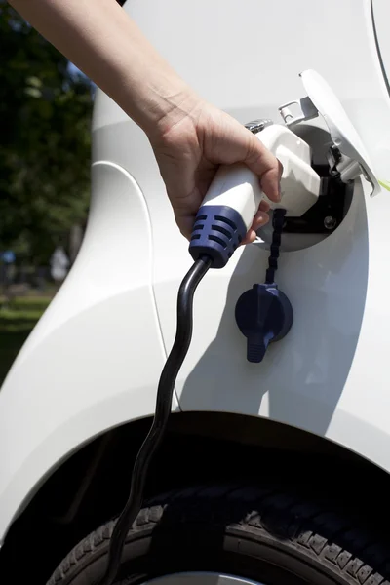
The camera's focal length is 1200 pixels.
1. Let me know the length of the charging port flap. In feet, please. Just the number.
0.5
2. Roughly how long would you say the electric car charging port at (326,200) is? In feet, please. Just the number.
0.4
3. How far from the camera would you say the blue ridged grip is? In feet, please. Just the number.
4.0
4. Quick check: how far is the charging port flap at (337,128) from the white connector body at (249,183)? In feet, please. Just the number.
0.4
